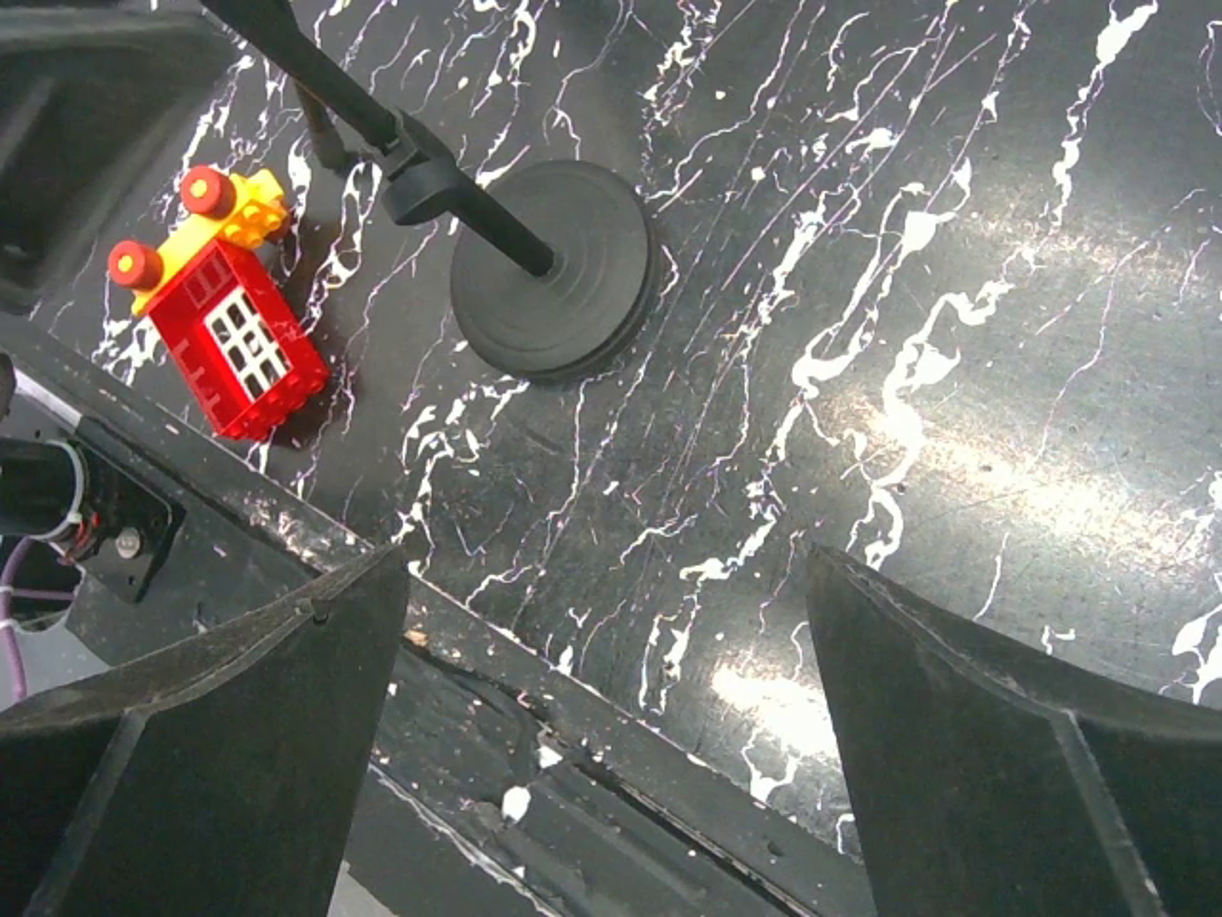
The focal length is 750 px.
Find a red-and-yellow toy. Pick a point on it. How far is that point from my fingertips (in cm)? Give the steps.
Where the fingertips would meet: pixel (604, 565), depth ≈ 14.9 cm
Red-and-yellow toy: pixel (249, 362), depth ≈ 45.3 cm
Forward = object depth - fingertip depth = 45.3 - 14.9 = 30.4 cm
Right of the fingertips ≈ -21.9 cm
Down from the fingertips ≈ -8.3 cm
Straight-line distance = √(forward² + right² + down²) = √(30.4² + (-21.9)² + (-8.3)²) = 38.4 cm
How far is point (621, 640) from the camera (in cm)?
35.3
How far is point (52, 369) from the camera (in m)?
0.532
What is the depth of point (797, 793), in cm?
31.7
